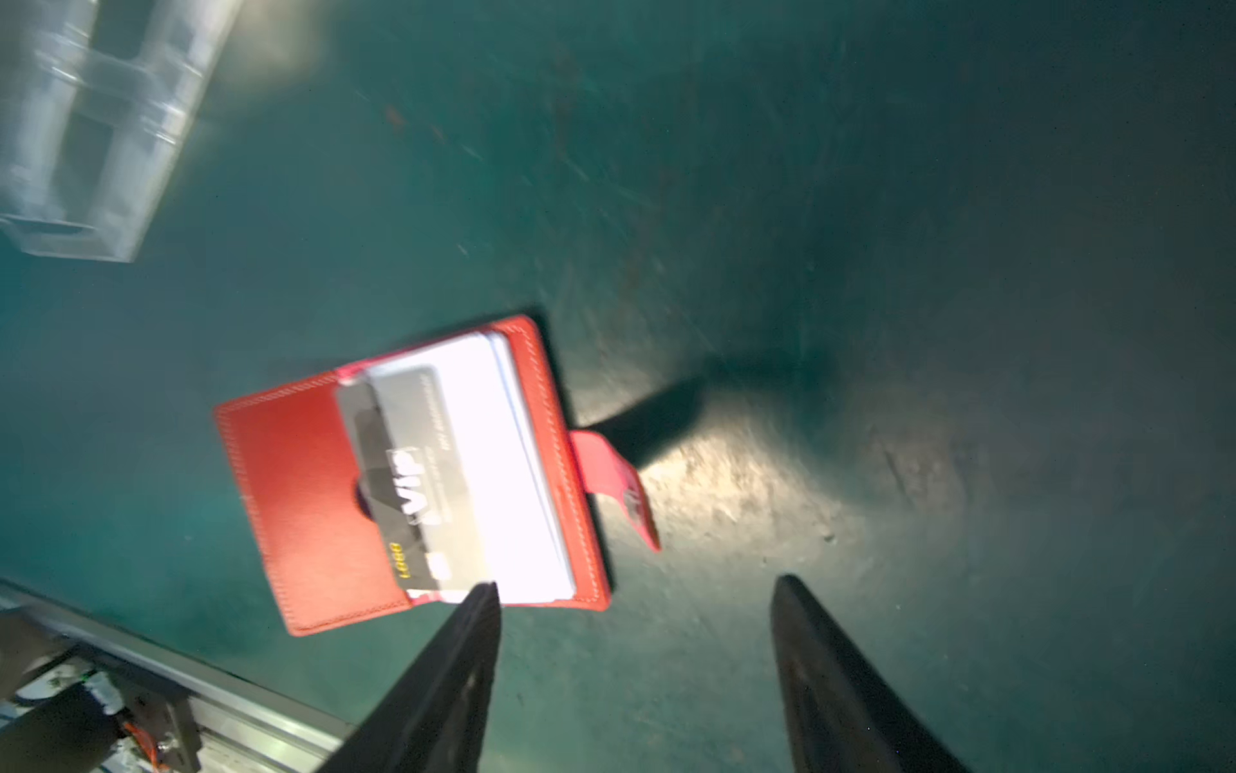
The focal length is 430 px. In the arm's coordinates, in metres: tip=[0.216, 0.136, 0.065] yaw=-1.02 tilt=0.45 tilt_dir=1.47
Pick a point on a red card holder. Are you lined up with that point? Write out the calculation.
Red card holder: at (285, 436)
Going straight down, the gripper lands at: (678, 503)
Offset right in the picture ≈ -0.185 m
Offset up in the picture ≈ 0.001 m
Picture right, in the arm's axes = (cos(yaw), sin(yaw)) = (cos(-1.02), sin(-1.02)) = (0.523, -0.852)
Picture up, in the arm's axes = (-sin(yaw), cos(yaw)) = (0.852, 0.523)
Move = offset right × picture right + offset up × picture up = -0.185 × (0.523, -0.852) + 0.001 × (0.852, 0.523) = (-0.096, 0.158) m
Target = tip + move = (0.216, 0.136) + (-0.096, 0.158) = (0.120, 0.294) m
Length of the move = √((-0.096)² + 0.158²) = 0.185 m
Lined up (within 0.02 m)? 0.185 ≥ 0.02, so no
